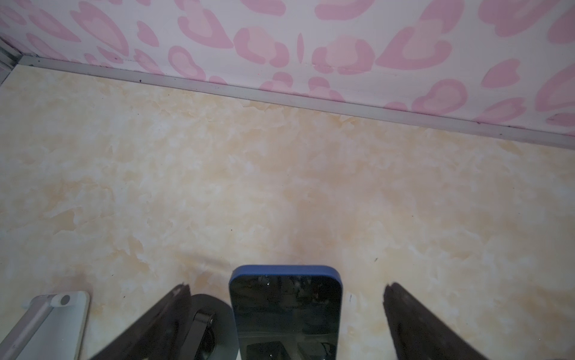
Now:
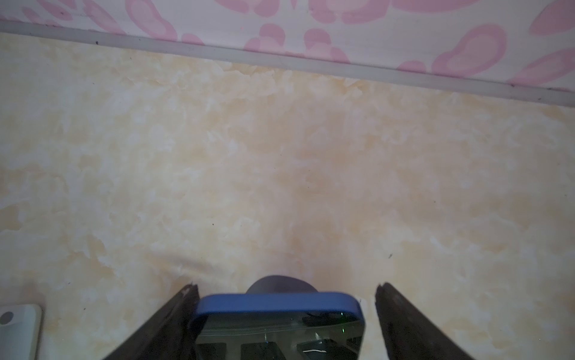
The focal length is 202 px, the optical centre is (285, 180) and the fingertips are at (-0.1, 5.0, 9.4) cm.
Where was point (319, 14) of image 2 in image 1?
[320, 67]
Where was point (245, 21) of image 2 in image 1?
[261, 69]
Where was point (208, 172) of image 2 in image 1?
[229, 187]
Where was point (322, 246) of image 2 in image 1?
[320, 250]
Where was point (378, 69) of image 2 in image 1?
[368, 107]
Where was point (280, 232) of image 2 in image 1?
[286, 238]
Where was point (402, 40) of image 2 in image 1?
[386, 87]
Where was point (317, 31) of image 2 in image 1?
[318, 79]
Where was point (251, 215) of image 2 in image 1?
[262, 223]
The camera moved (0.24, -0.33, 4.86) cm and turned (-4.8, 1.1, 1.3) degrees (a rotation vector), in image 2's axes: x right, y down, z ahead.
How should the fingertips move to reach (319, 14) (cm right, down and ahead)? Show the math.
Same point in image 1: (320, 67)
Lens distortion: small
With the camera's turn undone = (320, 67) rotated by (4.8, -1.1, -1.3) degrees = (315, 43)
Shift in y = 43 - 14 = 29 px
Pixels from centre = 43 - 180 = -137 px
Depth = (focal length * move down - pixels from centre * move ahead) / shift = (202 * (-0.33) - (-137) * 4.86) / 29 = (-66.66 - (-665.82)) / 29 = 599.16 / 29 = 20.7 cm
Right of the camera ~ 3.4 cm
Down from the camera ~ -16.0 cm
Offset = (right, down, depth) - fingertips = (3.4, -16.0, 20.7) - (-0.1, 5.0, 9.4) = (3.5, -21.0, 11.3) cm
Between the fingers? no
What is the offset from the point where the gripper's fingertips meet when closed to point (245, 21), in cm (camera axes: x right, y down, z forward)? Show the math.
Same point in image 1: (261, 69)
Lens distortion: small
With the camera's turn undone = (261, 69) rotated by (4.8, -1.1, -1.3) degrees = (253, 46)
Shift in y = 46 - 21 = 25 px
Pixels from centre = 46 - 180 = -134 px
Depth = (focal length * move down - pixels from centre * move ahead) / shift = (202 * (-0.33) - (-134) * 4.86) / 25 = (-66.66 - (-651.24)) / 25 = 584.58 / 25 = 23.4 cm
Right of the camera ~ -4.7 cm
Down from the camera ~ -17.3 cm
Offset = (right, down, depth) - fingertips = (-4.7, -17.3, 23.4) - (-0.1, 5.0, 9.4) = (-4.6, -22.3, 14.0) cm
Between the fingers? no
